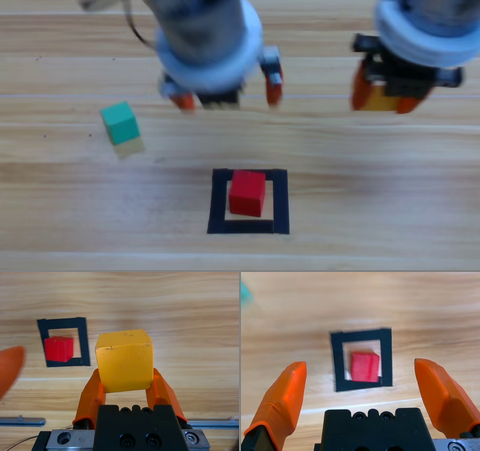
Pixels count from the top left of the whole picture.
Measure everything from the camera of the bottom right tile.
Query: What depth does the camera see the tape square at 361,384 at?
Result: approx. 319 mm
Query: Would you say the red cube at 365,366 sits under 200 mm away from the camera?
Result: no
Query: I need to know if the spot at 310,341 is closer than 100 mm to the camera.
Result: no
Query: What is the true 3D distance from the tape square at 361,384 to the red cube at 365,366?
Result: approx. 44 mm
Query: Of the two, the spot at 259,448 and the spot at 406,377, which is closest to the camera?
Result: the spot at 259,448
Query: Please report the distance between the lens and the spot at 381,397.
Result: approx. 329 mm
